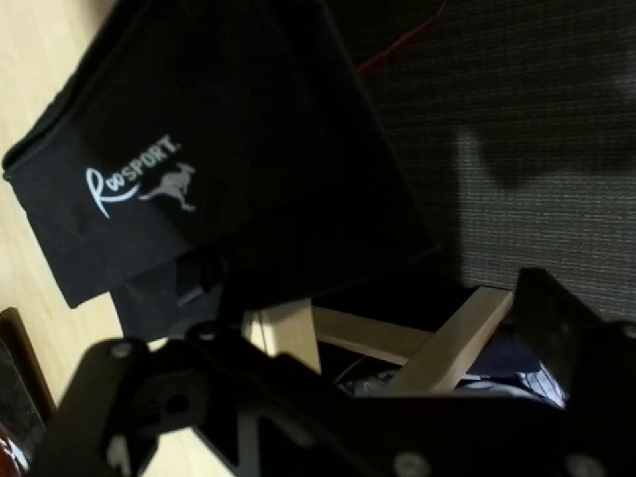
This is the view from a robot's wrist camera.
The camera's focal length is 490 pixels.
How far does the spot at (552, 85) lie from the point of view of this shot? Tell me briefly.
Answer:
77.9cm or so.
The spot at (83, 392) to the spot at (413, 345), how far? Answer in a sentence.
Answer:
It's about 75.4cm.
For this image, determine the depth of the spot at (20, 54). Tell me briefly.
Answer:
Approximately 22.4cm.
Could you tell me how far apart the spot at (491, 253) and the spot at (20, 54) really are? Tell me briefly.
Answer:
85.7cm or so.
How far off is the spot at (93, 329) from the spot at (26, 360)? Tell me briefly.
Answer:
approx 15.1cm
